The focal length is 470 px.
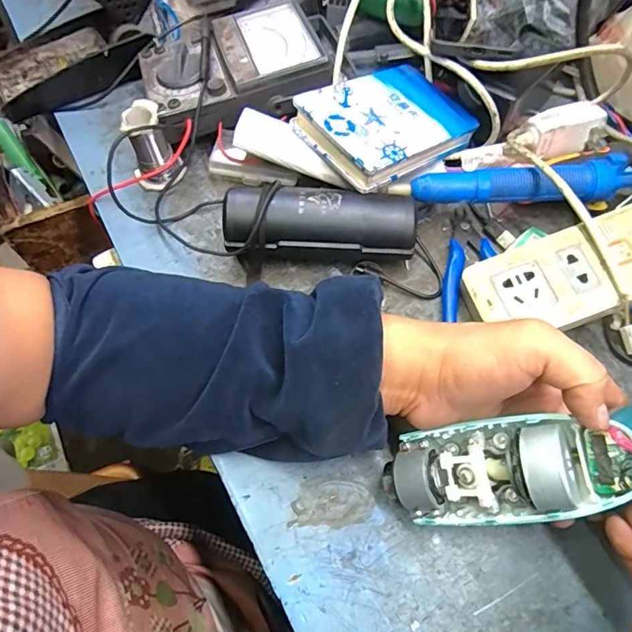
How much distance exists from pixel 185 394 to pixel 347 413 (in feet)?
0.323

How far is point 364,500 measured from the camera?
1.024ft

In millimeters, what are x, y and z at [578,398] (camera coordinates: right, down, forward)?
(137, 43, 237)

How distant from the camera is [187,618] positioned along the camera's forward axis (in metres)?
0.369

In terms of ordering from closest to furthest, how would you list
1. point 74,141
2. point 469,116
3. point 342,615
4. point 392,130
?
point 342,615 < point 392,130 < point 469,116 < point 74,141

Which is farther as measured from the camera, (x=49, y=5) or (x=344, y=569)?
(x=49, y=5)

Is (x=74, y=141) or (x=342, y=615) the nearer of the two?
(x=342, y=615)

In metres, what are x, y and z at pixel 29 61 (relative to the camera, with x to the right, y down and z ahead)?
(-0.293, -0.260, 0.494)

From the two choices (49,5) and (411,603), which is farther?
(49,5)

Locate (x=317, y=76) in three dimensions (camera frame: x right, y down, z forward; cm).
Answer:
(0.1, -21.2, 41.8)

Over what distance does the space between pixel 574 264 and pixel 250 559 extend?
1.448 feet

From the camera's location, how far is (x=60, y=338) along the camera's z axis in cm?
28.4

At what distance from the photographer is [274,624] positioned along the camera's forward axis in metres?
0.516

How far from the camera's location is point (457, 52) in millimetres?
393

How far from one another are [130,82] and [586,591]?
0.586 meters

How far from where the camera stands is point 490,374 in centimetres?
24.9

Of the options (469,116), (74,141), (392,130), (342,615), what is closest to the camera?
(342,615)

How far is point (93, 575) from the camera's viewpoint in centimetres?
28.1

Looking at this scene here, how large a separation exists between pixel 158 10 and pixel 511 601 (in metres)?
0.595

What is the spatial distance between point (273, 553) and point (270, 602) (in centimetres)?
28.0

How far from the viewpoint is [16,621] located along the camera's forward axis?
0.203 meters

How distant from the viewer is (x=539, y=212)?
0.423m

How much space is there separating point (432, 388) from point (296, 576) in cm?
14.8
